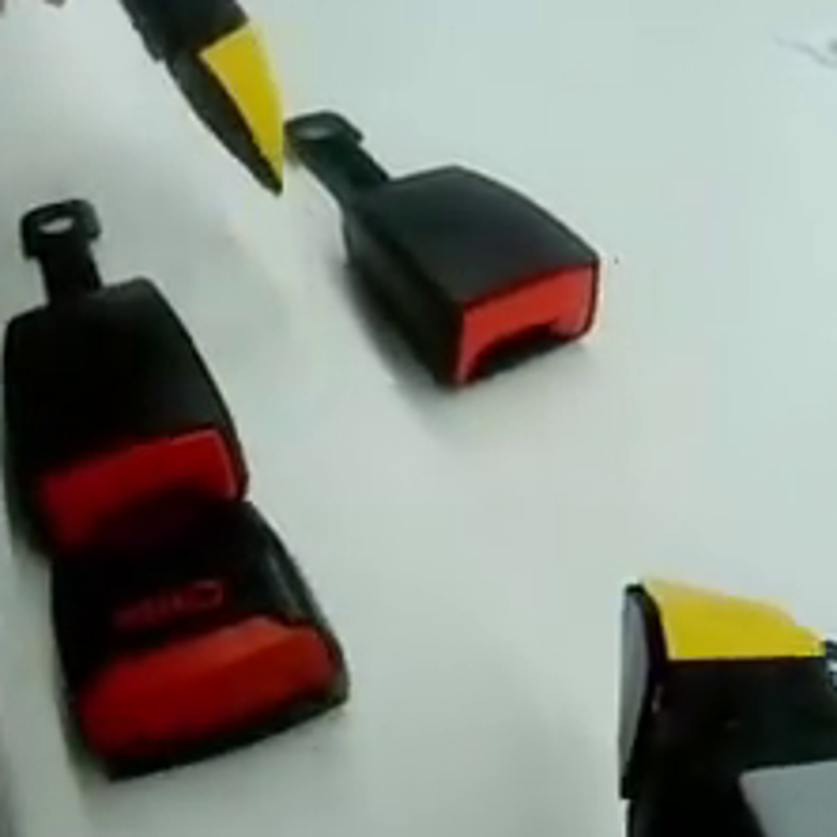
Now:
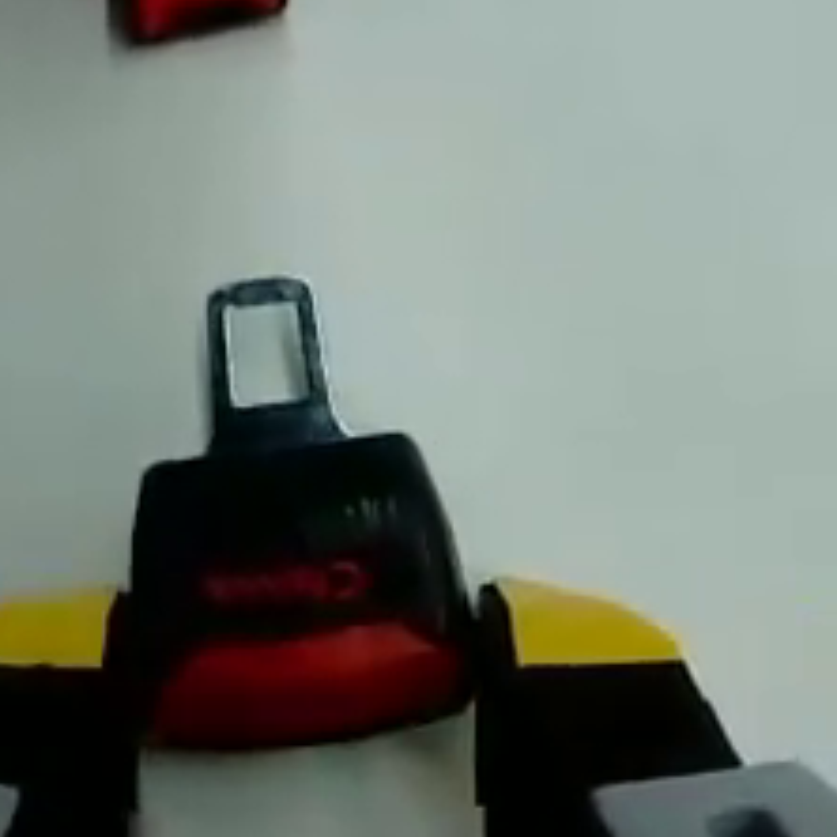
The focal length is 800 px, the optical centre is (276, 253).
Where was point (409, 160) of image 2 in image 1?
[773, 465]
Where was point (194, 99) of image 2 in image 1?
[539, 436]
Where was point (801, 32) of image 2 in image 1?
out of view
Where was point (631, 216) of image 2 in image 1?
out of view
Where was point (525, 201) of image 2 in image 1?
out of view
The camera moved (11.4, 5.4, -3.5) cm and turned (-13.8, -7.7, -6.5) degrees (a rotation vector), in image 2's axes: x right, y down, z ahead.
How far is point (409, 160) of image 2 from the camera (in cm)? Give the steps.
In image 1: (773, 465)
Lens distortion: too large to triangulate
Estimated depth ≈ 20.1 cm
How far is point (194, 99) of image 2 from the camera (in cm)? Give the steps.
In image 1: (539, 436)
Lens distortion: too large to triangulate
Estimated depth ≈ 22.5 cm
